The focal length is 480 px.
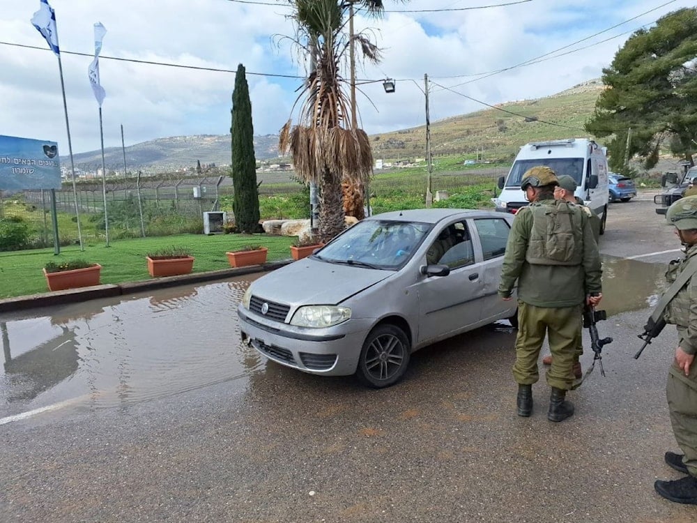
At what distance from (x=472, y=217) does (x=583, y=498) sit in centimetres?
317

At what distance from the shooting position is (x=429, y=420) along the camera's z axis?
370cm

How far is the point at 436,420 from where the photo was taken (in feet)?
12.1

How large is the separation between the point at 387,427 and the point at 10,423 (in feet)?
9.78

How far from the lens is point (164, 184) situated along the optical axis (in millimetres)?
22234

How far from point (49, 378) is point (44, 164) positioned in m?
8.92

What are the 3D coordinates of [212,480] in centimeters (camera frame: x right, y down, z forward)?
(-84, 136, 300)

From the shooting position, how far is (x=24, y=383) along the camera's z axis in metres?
4.65

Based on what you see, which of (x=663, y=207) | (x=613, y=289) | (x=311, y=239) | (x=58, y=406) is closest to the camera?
(x=58, y=406)

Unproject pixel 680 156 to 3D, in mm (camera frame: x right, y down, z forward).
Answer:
(23003, -7265, 33500)

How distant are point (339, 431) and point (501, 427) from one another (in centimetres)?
120

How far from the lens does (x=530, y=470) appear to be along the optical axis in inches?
120

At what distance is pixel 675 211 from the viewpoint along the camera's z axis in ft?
8.85

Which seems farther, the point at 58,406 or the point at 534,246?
the point at 58,406

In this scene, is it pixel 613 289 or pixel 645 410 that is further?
pixel 613 289

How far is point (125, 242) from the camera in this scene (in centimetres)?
1543

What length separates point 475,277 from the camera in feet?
16.4

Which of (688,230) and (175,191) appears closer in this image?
(688,230)

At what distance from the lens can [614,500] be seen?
9.00 ft

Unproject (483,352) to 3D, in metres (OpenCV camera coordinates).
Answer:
(1.44, 0.97, 5.15)

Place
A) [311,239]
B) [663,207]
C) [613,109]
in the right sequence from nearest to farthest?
1. [311,239]
2. [663,207]
3. [613,109]

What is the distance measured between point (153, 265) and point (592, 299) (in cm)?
773

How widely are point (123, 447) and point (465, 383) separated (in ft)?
9.25
